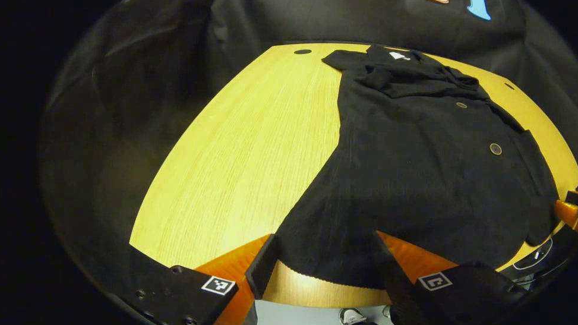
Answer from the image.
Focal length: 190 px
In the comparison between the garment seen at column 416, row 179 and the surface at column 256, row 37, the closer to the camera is the garment seen at column 416, row 179.
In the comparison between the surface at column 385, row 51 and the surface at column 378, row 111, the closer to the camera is the surface at column 378, row 111.
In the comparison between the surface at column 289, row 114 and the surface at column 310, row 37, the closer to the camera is the surface at column 289, row 114.
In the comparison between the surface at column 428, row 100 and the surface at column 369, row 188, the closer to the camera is the surface at column 369, row 188.
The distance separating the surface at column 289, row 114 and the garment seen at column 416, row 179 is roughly 19 cm.
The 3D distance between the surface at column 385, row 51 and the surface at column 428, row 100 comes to 25 cm.
